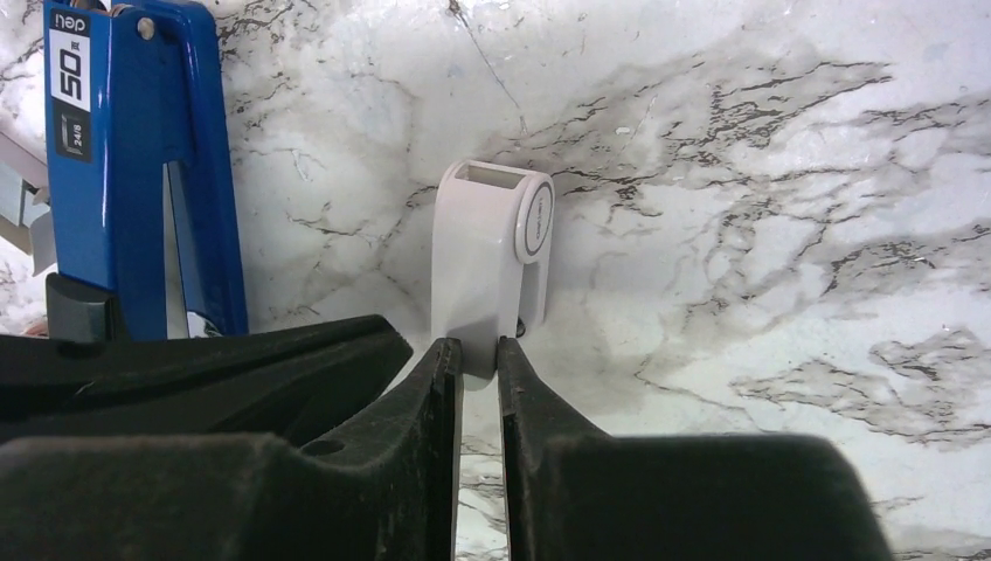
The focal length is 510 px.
Along the gripper's pointing direction, how far is the fingertip plane from the blue stapler? A rough figure will do. Roughly 5 cm.
How far must the arm move sideways so the gripper is aligned with the blue stapler? A rough figure will do. About 10 cm to the left, I think.
